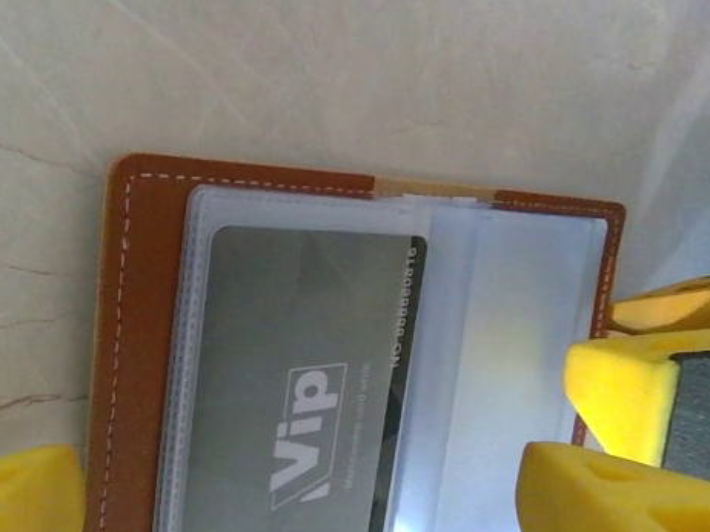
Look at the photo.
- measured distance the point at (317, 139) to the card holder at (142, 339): 5.4cm
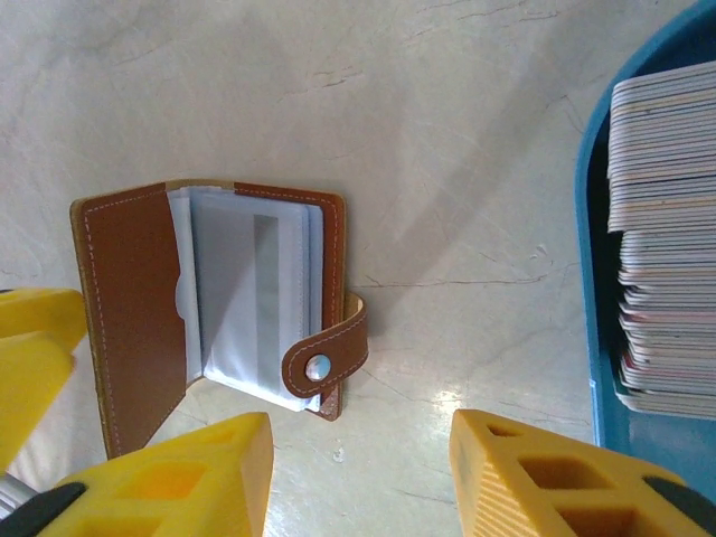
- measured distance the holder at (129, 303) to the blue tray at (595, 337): 15.6cm
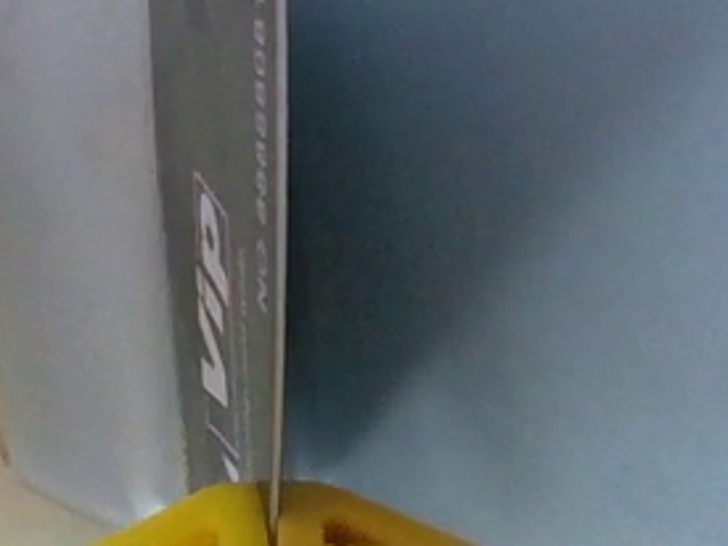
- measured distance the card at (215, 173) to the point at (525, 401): 3.9cm
